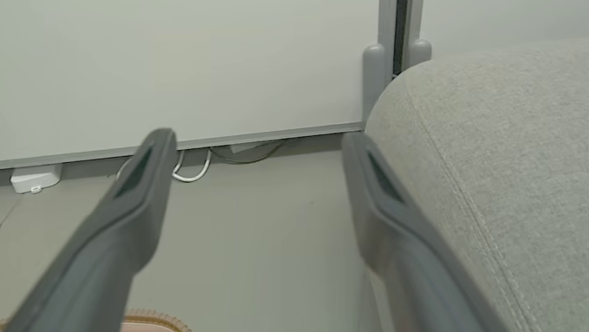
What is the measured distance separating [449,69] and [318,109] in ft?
1.32

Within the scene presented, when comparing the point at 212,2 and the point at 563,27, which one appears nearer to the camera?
the point at 212,2

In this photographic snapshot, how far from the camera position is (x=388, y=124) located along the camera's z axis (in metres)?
0.44

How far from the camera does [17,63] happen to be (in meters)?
0.70

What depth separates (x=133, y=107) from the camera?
776mm

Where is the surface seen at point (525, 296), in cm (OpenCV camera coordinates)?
(12.5, 7.0, 24.3)

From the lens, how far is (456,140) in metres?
0.35

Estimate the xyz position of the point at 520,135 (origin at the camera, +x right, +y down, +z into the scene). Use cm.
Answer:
(16.8, -2.3, 32.5)

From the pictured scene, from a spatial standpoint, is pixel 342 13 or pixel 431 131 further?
pixel 342 13

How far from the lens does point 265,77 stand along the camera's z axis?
763 millimetres

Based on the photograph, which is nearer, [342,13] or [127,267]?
[127,267]

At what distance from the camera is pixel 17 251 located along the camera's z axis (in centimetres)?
73.7

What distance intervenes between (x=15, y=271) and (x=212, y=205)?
1.167 feet

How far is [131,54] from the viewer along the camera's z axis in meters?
0.71

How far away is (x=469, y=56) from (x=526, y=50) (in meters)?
0.06

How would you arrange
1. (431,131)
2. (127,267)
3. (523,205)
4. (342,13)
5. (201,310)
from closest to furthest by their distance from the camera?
1. (127,267)
2. (523,205)
3. (431,131)
4. (201,310)
5. (342,13)

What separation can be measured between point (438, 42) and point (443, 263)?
76.0 centimetres

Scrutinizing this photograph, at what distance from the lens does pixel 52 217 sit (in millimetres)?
802

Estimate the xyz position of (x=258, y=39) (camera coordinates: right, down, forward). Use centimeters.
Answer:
(-6.3, -22.1, 71.5)

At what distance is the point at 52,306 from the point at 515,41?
859mm

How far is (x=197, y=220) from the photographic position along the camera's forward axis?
779mm

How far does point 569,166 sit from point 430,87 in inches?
6.28

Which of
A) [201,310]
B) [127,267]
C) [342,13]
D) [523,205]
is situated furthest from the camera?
[342,13]
